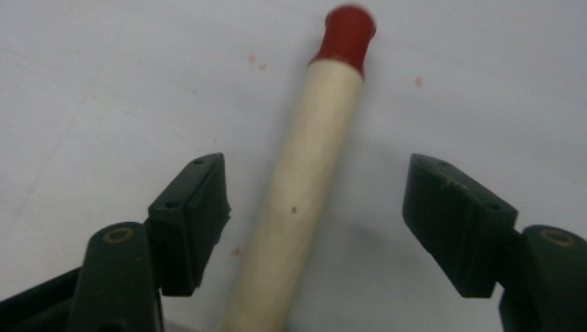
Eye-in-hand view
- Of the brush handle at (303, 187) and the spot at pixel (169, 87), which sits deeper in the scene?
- the spot at pixel (169, 87)
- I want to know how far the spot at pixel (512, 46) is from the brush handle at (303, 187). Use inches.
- 5.1 in
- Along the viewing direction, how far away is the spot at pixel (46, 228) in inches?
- 4.6 in
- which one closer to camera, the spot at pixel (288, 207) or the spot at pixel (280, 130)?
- the spot at pixel (288, 207)
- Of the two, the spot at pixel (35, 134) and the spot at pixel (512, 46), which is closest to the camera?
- the spot at pixel (35, 134)
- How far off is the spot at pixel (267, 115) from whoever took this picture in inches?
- 5.2 in
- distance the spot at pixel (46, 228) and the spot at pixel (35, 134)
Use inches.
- 1.6 in
